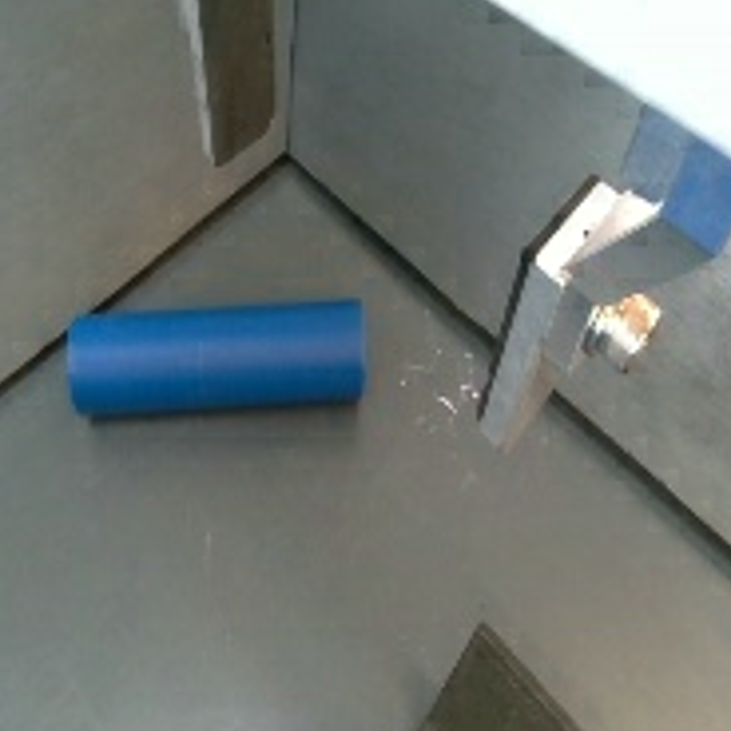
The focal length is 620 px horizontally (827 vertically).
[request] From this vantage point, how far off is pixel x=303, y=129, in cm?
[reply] Around 42.4cm.
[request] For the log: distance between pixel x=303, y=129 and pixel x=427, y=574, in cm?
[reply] My estimate is 24.2cm.
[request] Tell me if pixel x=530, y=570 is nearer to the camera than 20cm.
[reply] nope
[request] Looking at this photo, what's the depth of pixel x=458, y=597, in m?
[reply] About 0.296m from the camera.
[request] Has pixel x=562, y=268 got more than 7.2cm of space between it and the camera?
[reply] yep
